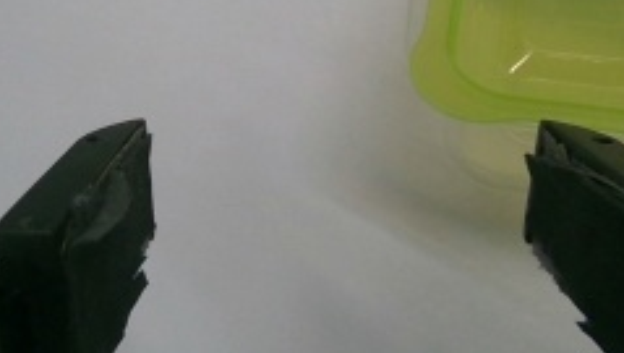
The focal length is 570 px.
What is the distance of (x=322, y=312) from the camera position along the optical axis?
0.552 ft

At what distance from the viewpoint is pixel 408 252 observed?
17.5cm

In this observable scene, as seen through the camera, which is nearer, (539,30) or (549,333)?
(549,333)

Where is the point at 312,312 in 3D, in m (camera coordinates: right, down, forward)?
(0.000, 0.039, 0.168)

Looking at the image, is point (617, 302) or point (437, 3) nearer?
point (617, 302)

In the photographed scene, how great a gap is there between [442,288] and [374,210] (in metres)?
0.031

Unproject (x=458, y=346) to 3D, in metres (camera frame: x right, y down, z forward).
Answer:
(0.040, 0.046, 0.161)

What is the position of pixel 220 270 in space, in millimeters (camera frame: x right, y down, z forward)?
(-28, 29, 177)

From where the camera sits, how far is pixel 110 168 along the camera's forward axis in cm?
8.2

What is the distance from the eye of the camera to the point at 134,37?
229mm

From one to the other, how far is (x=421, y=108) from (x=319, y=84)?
0.124 feet

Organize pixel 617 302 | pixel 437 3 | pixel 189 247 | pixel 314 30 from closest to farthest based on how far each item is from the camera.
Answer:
pixel 617 302, pixel 437 3, pixel 189 247, pixel 314 30

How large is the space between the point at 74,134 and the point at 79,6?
0.070 meters

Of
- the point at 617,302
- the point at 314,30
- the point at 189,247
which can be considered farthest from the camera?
the point at 314,30

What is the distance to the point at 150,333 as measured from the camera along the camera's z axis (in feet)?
0.554

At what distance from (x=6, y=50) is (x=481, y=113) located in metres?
0.199

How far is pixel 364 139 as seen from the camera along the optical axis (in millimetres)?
195

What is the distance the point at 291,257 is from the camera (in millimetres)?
177

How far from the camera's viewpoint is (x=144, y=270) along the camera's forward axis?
0.179m

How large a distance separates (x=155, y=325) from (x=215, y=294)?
19mm

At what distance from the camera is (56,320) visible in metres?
0.069

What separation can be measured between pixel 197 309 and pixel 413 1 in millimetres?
144

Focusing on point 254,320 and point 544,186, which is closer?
point 544,186
